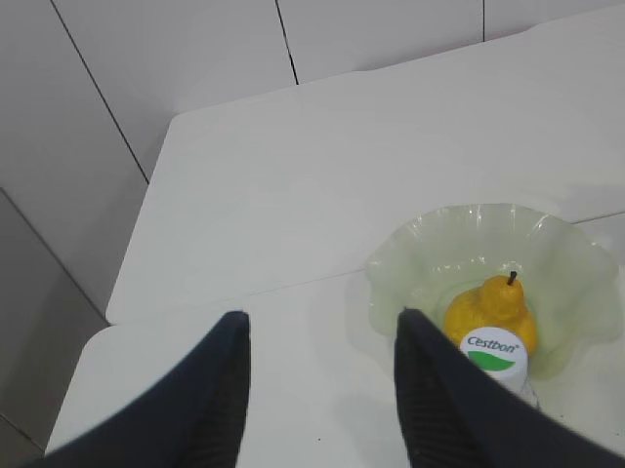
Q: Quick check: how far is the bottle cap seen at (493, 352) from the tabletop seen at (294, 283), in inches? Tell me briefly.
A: approx 14 inches
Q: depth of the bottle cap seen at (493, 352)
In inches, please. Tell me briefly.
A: I'd say 9 inches.
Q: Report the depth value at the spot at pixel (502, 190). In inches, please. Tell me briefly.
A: It's 24 inches away.
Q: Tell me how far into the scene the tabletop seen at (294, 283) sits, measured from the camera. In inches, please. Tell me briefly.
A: Around 22 inches.
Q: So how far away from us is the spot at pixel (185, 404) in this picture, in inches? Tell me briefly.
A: Estimated at 3 inches.
